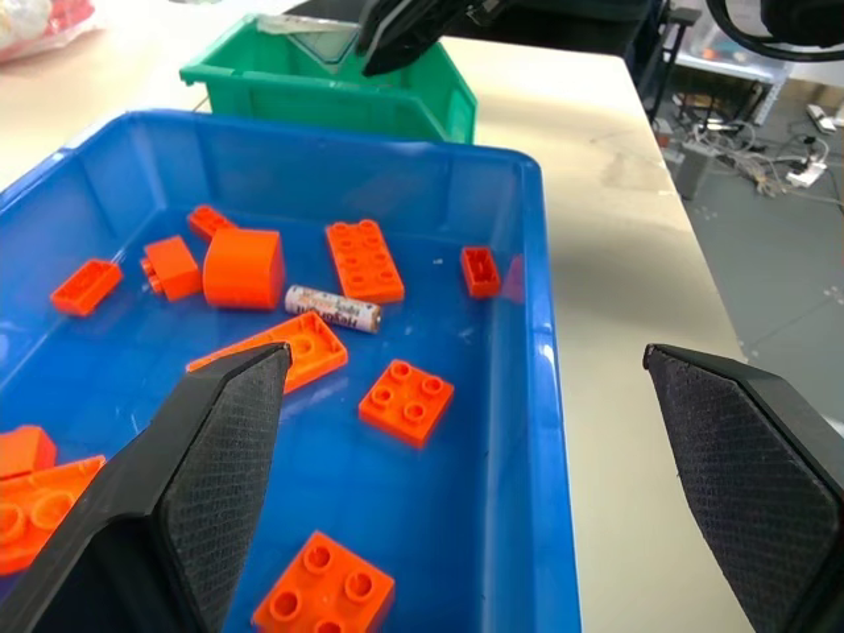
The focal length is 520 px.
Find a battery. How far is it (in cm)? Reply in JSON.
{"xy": [340, 310], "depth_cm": 24.0}
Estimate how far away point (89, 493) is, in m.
0.058
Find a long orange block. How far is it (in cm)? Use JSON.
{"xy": [330, 592], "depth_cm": 14.9}
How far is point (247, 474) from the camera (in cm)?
7.8
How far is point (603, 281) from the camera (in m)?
0.299
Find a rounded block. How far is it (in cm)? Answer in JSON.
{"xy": [244, 260], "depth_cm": 23.3}
